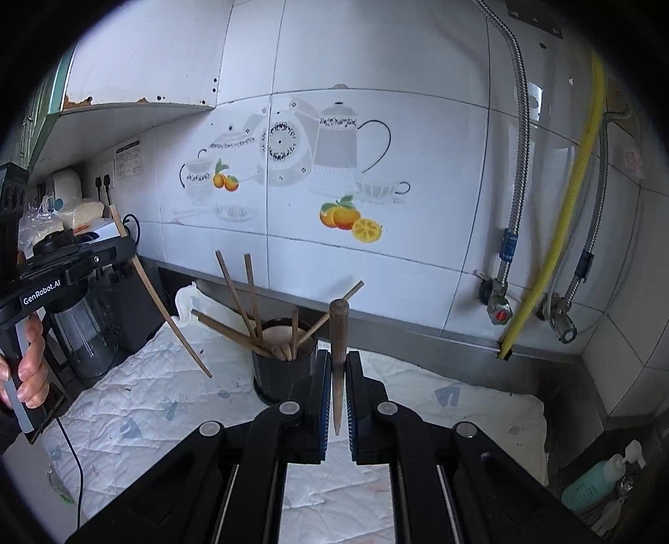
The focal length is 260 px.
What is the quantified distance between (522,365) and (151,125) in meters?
0.915

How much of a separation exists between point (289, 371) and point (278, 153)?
13.24 inches

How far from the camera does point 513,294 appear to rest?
0.344m

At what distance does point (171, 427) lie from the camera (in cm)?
30.3

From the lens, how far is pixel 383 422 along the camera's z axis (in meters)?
0.073

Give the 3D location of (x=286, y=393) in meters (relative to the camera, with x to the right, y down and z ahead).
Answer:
(-0.077, 0.161, 0.369)

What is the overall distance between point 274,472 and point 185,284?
58.7 cm

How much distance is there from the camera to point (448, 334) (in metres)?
0.399

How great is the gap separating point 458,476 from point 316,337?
34.3cm

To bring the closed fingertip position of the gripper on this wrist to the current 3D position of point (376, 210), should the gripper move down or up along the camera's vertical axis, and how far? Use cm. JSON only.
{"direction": "up", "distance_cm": 15.3}

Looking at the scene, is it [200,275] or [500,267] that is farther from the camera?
[200,275]

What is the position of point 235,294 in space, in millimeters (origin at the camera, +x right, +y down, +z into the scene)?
(-137, 8, 332)

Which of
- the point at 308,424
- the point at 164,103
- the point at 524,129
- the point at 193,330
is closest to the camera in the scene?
the point at 308,424

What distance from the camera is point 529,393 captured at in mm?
372

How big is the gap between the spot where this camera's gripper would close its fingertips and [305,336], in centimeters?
26.5

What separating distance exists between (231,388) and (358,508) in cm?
28.9

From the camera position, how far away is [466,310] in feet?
1.262

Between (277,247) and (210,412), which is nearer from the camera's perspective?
(210,412)

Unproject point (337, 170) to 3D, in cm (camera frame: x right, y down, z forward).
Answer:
(0.2, -17.7, 35.4)

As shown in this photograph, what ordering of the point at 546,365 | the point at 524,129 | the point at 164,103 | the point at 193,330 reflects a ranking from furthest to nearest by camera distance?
the point at 193,330
the point at 546,365
the point at 164,103
the point at 524,129

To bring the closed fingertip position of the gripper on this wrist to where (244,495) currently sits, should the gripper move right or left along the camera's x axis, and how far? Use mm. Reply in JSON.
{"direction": "left", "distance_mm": 22}

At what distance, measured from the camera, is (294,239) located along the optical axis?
0.430 metres

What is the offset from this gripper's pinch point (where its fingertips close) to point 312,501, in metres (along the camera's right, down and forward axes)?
(-0.031, 0.237, 0.116)

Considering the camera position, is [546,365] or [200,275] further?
[200,275]

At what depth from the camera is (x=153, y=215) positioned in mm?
521

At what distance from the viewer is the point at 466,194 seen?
12.24 inches

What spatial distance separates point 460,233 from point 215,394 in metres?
0.473
